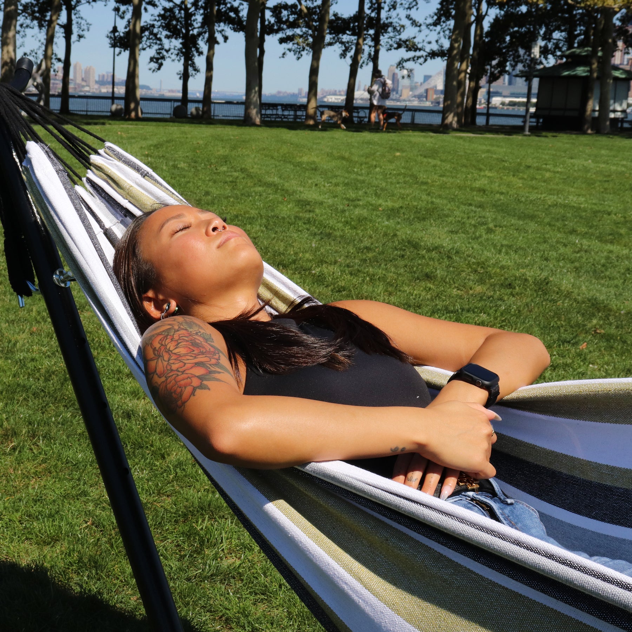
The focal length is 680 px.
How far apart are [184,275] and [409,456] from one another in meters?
0.80

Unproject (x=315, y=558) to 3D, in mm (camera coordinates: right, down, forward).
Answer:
(-2, 523, 1460)

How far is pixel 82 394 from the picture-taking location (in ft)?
5.83

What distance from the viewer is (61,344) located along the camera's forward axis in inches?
71.7

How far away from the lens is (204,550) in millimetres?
2727

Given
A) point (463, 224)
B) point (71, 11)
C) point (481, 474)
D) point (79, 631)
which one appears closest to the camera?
point (481, 474)

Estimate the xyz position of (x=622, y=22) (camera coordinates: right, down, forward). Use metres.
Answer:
(13.74, -13.16, 30.36)

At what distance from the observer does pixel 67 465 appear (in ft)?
10.7

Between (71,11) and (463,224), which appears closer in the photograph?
(463,224)

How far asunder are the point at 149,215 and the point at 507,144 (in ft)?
50.3

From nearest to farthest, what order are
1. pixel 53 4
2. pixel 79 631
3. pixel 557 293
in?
pixel 79 631, pixel 557 293, pixel 53 4

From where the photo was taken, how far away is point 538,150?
15.2m

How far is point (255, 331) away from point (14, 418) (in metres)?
2.29

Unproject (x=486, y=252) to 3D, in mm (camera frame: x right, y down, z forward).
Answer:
(1817, -671, 7211)

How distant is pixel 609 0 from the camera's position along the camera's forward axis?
17.9 metres

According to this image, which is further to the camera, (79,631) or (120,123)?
(120,123)

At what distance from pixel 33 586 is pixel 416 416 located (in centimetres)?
173

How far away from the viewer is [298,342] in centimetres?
186

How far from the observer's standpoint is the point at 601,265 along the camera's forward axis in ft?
23.1

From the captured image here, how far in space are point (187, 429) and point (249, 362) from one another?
35cm

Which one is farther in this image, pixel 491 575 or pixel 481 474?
pixel 481 474

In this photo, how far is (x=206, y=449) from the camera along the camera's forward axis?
1452 millimetres

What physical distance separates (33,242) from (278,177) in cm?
873
